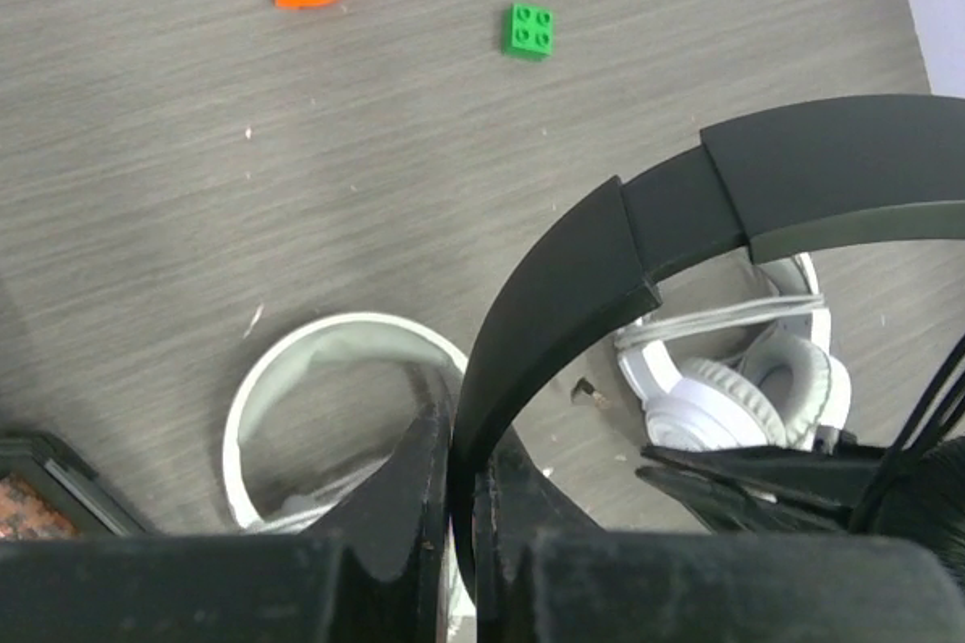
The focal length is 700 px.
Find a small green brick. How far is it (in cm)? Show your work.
Location: (526, 46)
Endpoints: (525, 59), (532, 5)
Size in the image = sqrt((532 - 525)**2 + (59 - 5)**2) = 54 px
Real size ~ 3.9 cm
Depth = focal length * real size / size in the image = 700 * 3.9 / 54 = 50.6 cm
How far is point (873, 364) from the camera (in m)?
0.651
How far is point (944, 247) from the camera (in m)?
0.687
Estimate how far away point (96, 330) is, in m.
0.428
